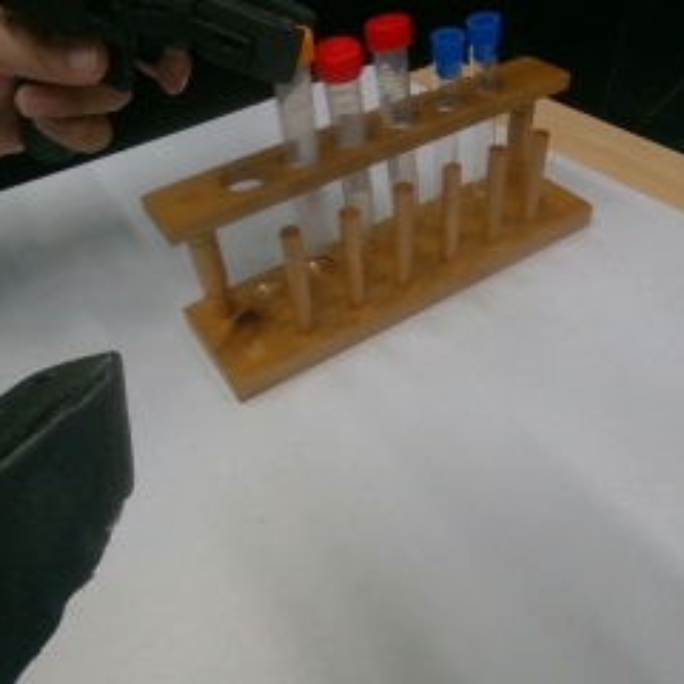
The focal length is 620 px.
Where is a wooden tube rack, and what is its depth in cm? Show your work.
Pixel: (277, 320)
Endpoints: (203, 294), (543, 163)
Size in pixels = sqrt((543 - 203)^2 + (294 - 163)^2) = 364 px
Physical size ≈ 19.4 cm
Depth = focal length * physical size / size in pixels = 620 * 19.4 / 364 = 33.0 cm
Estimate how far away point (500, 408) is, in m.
0.287
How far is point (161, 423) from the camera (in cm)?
29.5
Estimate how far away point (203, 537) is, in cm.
25.1
